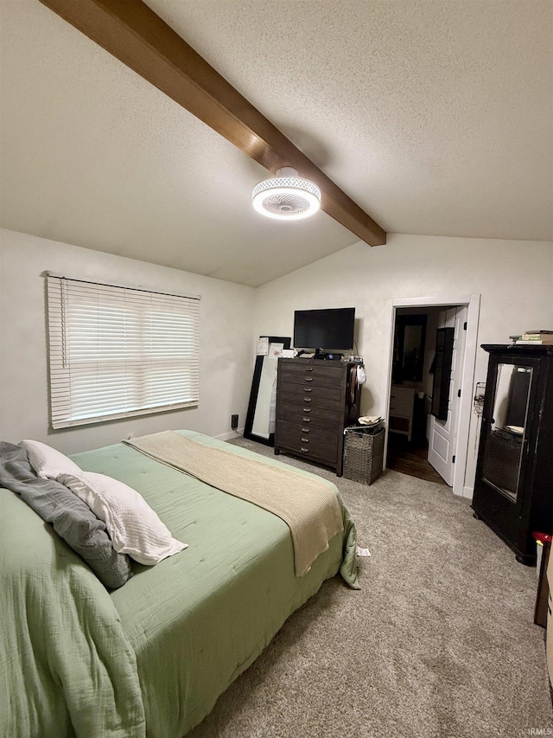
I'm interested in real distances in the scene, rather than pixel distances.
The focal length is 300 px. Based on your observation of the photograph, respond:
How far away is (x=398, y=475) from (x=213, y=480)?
2.43m

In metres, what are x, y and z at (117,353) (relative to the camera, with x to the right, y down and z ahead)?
(-1.73, -0.17, 3.27)

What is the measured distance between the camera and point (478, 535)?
7.85ft

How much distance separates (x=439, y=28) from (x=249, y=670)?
2.63 metres

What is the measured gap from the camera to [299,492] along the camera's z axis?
181 cm

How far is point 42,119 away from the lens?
1.61 m

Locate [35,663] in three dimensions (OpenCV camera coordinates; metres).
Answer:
(-0.65, 0.80, 0.82)

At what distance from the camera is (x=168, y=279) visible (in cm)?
364

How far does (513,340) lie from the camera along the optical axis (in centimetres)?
234

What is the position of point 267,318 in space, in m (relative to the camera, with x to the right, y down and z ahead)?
(-0.14, -0.77, 4.62)

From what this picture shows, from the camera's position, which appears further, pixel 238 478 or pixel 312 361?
pixel 312 361

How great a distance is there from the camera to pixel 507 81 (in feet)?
3.73

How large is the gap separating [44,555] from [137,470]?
44.2 inches

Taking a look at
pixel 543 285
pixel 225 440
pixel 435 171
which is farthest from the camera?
pixel 225 440

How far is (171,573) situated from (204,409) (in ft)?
10.2

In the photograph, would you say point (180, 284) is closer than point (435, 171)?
No

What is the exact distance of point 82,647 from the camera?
86cm

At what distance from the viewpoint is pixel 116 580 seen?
1090 mm

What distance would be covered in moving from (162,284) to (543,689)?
4.17m

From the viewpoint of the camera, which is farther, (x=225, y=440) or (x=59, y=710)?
(x=225, y=440)

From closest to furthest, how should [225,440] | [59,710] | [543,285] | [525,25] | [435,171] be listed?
[59,710] < [525,25] < [435,171] < [543,285] < [225,440]

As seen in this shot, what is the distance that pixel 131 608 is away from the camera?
1.02 m

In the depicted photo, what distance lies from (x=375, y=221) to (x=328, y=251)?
0.85 m
